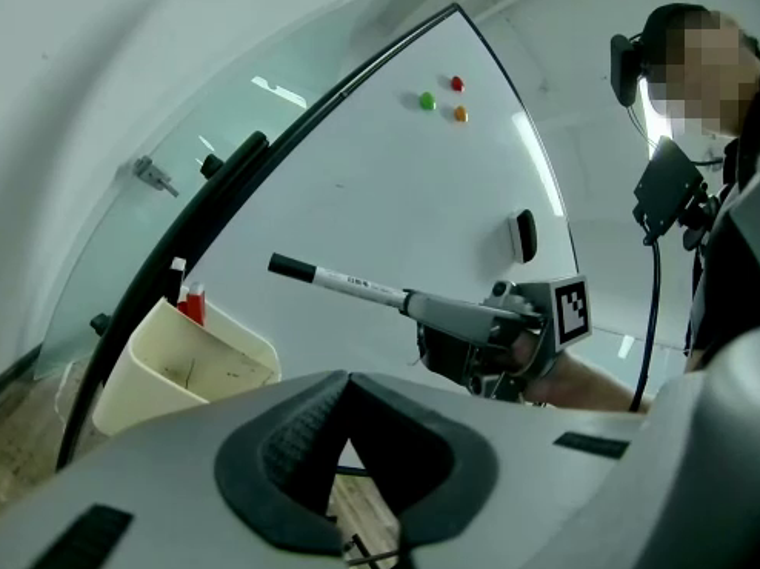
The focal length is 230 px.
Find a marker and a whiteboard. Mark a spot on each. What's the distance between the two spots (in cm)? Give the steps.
Marker: at (282, 266), depth ≈ 18.1 cm
Whiteboard: at (399, 196), depth ≈ 29.7 cm
Difference in the image plane ≈ 14.8 cm
Depth difference = 29.7 - 18.1 = 11.6 cm
Distance = √(difference in the image plane² + depth difference²) = √(14.8² + 11.6²) = 18.8 cm
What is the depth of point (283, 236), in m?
0.239
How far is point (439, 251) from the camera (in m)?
0.337
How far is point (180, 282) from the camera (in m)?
0.156
